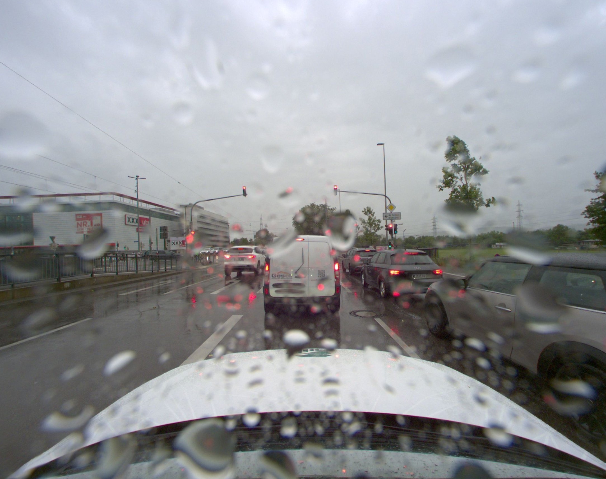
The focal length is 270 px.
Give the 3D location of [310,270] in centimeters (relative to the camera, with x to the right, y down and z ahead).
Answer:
(17, 66, 586)

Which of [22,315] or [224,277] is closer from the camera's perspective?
[22,315]

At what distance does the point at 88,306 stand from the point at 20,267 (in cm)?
295

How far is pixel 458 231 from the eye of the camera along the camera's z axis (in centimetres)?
2132

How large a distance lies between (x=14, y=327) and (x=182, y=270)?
10.6 m

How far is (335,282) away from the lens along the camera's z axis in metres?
5.87

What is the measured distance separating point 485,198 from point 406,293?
1200 cm

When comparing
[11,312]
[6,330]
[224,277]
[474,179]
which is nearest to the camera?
[11,312]

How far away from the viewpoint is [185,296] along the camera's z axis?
22634mm

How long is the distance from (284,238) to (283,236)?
0.07 m

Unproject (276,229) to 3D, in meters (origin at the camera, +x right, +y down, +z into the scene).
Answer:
(-0.56, -0.20, 5.94)

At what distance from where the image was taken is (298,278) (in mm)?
5868

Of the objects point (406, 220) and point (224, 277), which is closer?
point (224, 277)

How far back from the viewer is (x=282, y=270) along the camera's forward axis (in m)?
5.89

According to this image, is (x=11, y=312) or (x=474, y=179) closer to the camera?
(x=11, y=312)

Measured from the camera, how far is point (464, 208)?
1649 cm

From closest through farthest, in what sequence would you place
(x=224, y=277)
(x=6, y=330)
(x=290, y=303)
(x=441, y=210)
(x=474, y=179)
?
1. (x=290, y=303)
2. (x=6, y=330)
3. (x=224, y=277)
4. (x=474, y=179)
5. (x=441, y=210)

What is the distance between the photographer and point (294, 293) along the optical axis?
581 centimetres

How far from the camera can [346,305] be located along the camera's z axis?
19.1 feet

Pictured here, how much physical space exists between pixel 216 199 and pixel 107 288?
13782 millimetres

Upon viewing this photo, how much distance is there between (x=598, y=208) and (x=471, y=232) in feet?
85.3

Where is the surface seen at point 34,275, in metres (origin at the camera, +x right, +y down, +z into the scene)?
(-8.36, 1.13, 8.56)

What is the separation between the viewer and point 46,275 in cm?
895
